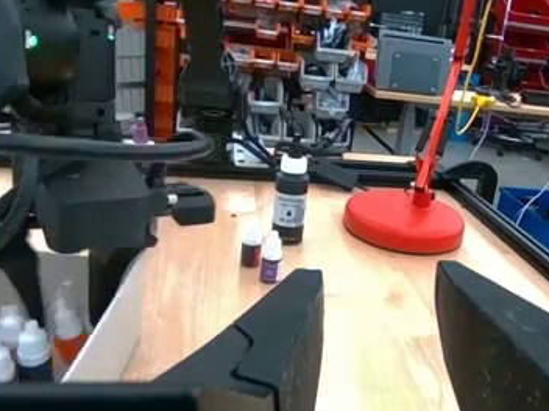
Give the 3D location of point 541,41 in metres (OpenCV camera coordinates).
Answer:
(2.457, -1.513, 4.321)

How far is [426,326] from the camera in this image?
417 mm

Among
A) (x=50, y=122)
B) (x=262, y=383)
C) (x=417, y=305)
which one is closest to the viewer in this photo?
(x=262, y=383)

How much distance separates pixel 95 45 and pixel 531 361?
28.1 centimetres

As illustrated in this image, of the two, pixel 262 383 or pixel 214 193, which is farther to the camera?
pixel 214 193

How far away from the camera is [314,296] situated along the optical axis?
84 millimetres

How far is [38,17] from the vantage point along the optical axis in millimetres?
231

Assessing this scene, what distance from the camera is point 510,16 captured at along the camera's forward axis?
431.0 cm

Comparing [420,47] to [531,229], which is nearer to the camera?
[420,47]

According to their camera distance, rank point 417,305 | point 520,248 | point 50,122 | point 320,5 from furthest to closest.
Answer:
point 320,5
point 520,248
point 417,305
point 50,122

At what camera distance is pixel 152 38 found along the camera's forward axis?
275.4 centimetres

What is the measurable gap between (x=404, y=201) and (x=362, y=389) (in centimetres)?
32.5

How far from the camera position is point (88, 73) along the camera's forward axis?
28.6 cm

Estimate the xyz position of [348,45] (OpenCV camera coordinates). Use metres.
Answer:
(0.345, -0.736, 2.274)

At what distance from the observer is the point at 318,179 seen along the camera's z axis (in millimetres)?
736

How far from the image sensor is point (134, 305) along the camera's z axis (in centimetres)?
33.9

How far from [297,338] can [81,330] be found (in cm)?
29.8

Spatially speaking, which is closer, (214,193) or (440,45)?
(214,193)

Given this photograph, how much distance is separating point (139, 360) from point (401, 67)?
2168 millimetres

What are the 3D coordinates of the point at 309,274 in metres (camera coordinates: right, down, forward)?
(0.007, 0.013, 0.097)

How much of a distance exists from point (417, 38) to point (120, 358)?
223.0 centimetres

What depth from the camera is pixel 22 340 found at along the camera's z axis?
0.306m

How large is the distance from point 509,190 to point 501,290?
10.410 feet
